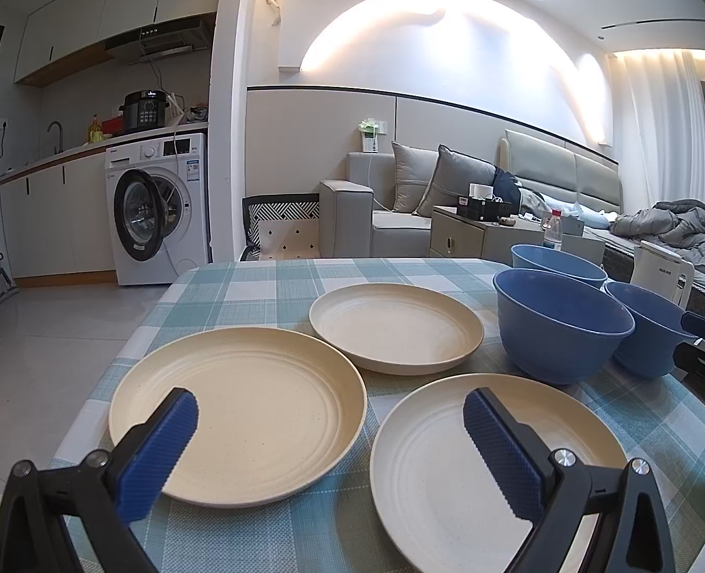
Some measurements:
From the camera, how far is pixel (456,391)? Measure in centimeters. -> Approximately 24.3 centimeters.
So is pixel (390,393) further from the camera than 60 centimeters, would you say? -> No.
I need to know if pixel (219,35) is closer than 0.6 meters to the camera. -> No.
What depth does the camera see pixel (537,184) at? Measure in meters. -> Looks like 2.236 meters.
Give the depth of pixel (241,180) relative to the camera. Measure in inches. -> It's roughly 74.0 inches from the lens.
